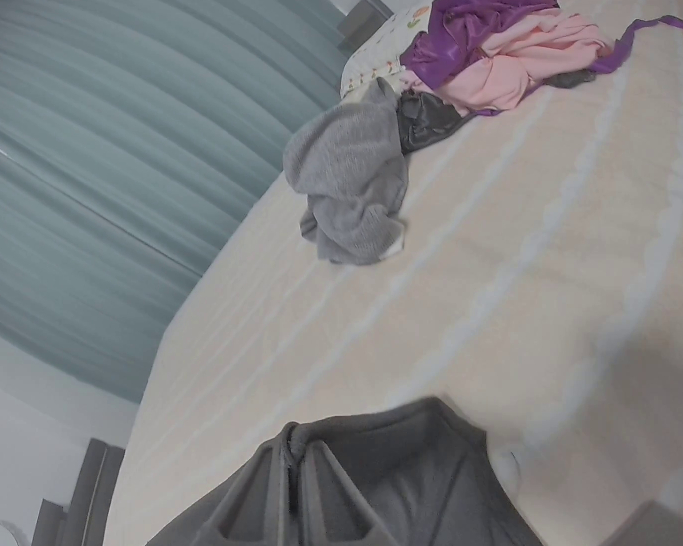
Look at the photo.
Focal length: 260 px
Operator: If I'm looking through this camera, how far away is the surface at (202,110), in millimetres? Roughly is fine. Tell me briefly.
Robot: About 1114 mm.
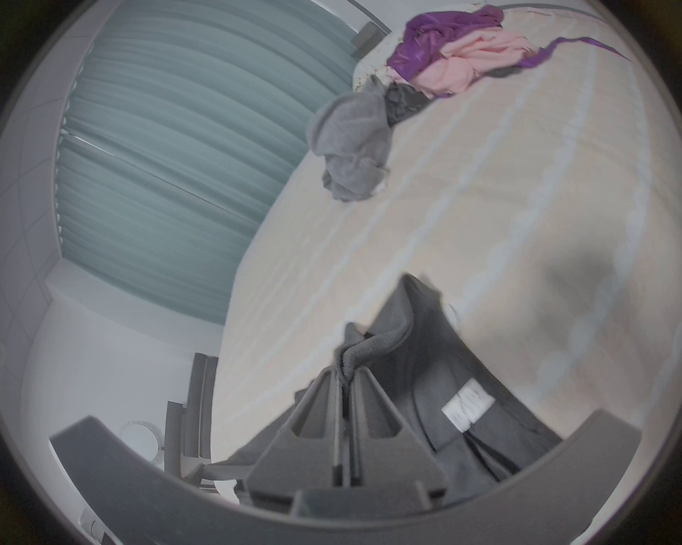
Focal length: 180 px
Operator: If I'm looking through this camera, how far away is the surface at (309,104), in millimetres? Roughly is fine. Tell me briefly.
Robot: About 1016 mm.
